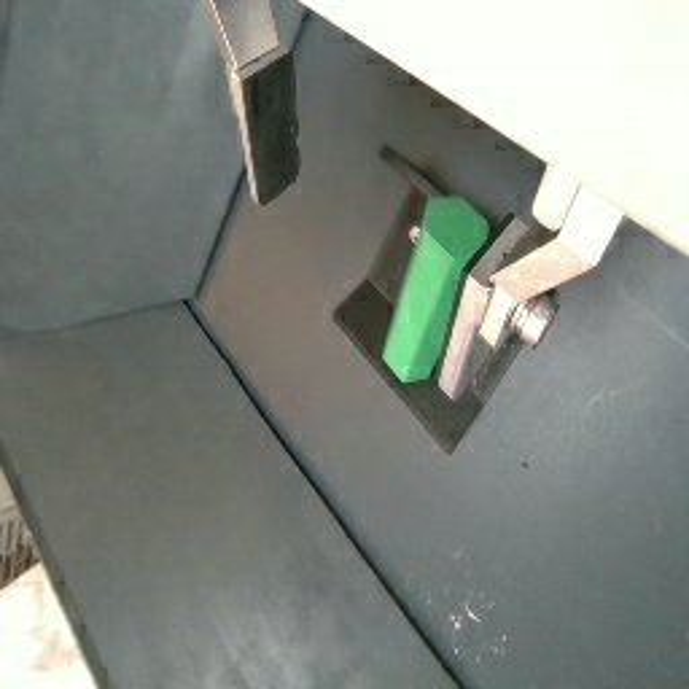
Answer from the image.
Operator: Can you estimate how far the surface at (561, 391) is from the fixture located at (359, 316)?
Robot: The actual distance between the fixture located at (359, 316) and the surface at (561, 391) is close to 0.149 m.
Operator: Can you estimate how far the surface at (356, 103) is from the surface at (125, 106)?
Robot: The actual distance between the surface at (125, 106) and the surface at (356, 103) is close to 0.207 m.
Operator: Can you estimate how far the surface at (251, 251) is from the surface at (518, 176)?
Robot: The actual distance between the surface at (518, 176) and the surface at (251, 251) is close to 0.245 m.
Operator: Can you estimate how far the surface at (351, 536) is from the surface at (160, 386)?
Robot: The actual distance between the surface at (160, 386) and the surface at (351, 536) is close to 0.222 m.
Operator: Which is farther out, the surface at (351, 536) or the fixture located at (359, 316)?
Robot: Of the surface at (351, 536) and the fixture located at (359, 316), the more distant from the viewpoint is the surface at (351, 536).
